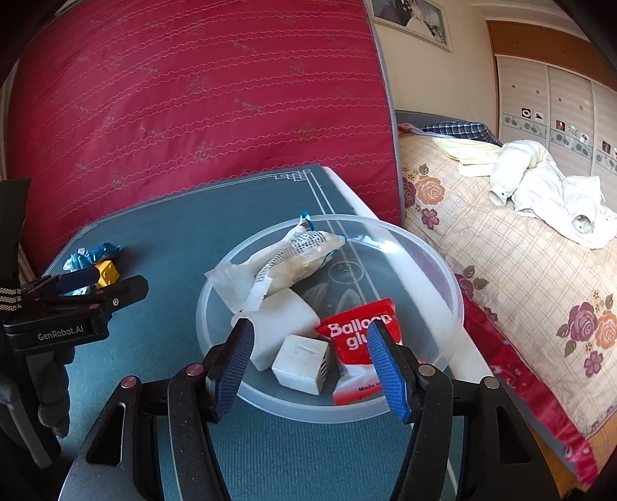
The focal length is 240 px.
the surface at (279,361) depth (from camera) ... 145 mm.
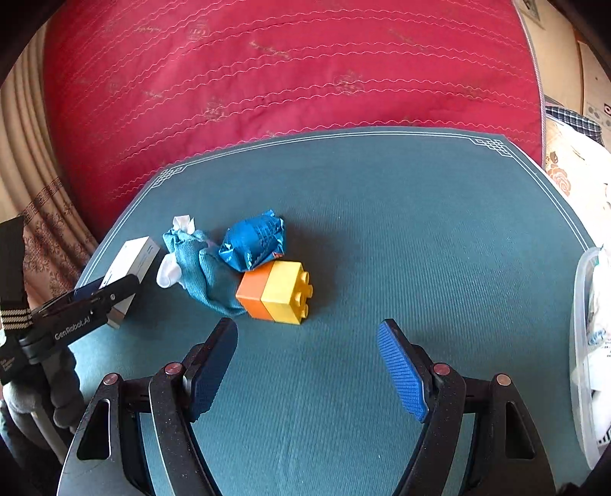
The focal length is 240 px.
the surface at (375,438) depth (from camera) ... 101 mm.
